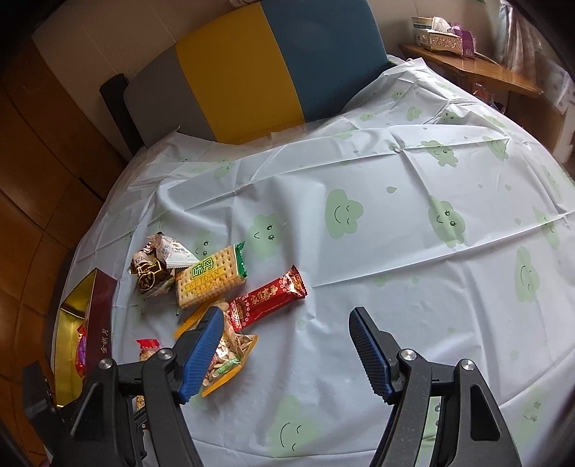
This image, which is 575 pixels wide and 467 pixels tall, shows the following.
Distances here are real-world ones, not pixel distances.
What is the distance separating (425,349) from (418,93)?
596 millimetres

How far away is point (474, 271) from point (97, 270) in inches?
21.02

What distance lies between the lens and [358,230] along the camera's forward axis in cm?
22.5

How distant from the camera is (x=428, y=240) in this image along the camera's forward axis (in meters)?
0.19

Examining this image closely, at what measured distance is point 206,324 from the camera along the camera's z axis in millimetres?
93

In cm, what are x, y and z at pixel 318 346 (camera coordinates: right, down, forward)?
(2.8, 8.3, 18.0)

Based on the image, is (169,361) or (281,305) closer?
(169,361)

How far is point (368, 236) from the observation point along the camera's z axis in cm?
21.8

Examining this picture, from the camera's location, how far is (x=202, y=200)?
33.6 cm

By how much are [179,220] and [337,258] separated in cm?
25.3

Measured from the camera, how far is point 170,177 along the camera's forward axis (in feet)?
1.52

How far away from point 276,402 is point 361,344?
12.4cm

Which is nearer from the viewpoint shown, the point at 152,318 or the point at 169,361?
the point at 169,361

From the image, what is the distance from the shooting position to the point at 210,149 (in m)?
0.71

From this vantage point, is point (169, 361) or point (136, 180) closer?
point (169, 361)

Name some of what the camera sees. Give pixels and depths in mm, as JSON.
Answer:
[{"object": "red candy bar", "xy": [268, 296], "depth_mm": 203}, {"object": "cracker pack", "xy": [210, 278], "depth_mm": 231}, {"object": "whole round table", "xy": [413, 252], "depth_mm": 192}]

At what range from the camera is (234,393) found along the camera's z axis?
177 mm

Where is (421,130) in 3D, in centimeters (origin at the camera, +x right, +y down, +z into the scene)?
(21.7, -19.3, 26.6)
